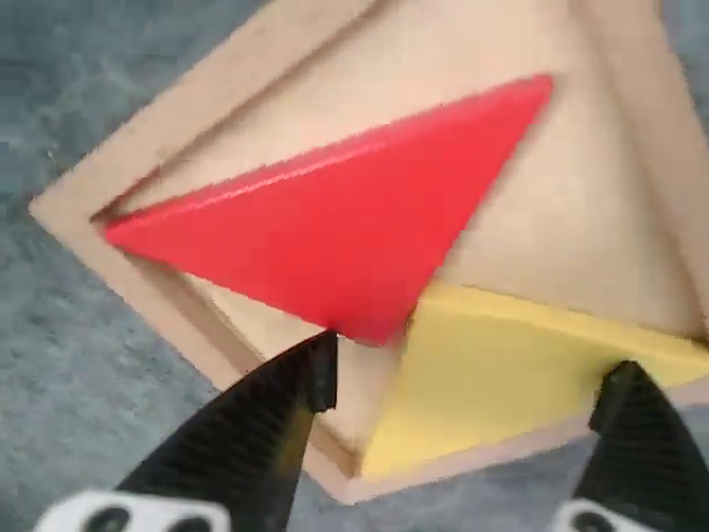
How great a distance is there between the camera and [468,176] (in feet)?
0.341

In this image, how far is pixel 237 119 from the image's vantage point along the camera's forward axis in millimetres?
105

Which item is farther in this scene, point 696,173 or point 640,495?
point 696,173

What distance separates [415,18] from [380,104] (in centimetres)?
1.7

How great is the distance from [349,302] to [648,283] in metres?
0.071

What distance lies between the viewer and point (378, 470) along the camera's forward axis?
0.160 metres

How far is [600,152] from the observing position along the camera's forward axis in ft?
0.339

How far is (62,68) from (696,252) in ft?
0.453

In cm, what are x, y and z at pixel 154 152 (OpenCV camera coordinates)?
(-4.0, -2.2, 10.4)

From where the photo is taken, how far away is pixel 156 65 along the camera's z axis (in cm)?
9.9

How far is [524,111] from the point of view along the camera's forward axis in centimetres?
9.5

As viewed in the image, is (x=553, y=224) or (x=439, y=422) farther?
(x=439, y=422)

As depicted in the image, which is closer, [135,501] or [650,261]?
[135,501]

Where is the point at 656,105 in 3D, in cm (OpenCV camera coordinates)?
(5.8, -2.9, 9.5)

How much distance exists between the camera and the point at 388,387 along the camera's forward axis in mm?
146

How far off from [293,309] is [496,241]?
0.053 meters

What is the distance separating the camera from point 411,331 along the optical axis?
0.126 meters

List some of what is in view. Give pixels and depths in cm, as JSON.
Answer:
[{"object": "large red wooden triangle", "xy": [331, 244], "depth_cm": 11.5}, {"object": "square wooden tray", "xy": [182, 121], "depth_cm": 10.0}]
